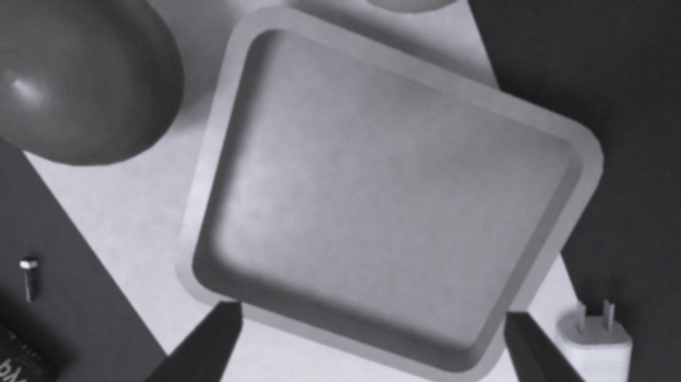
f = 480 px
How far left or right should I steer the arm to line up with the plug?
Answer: 98 mm right.
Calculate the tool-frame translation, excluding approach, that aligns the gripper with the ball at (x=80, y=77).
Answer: 89 mm left / 59 mm up.
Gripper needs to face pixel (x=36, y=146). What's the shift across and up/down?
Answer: 111 mm left / 37 mm up.
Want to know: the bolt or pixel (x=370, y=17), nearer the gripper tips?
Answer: Pixel (x=370, y=17).
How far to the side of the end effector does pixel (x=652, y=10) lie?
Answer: 109 mm right.
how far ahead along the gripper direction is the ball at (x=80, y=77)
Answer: About 38 mm.
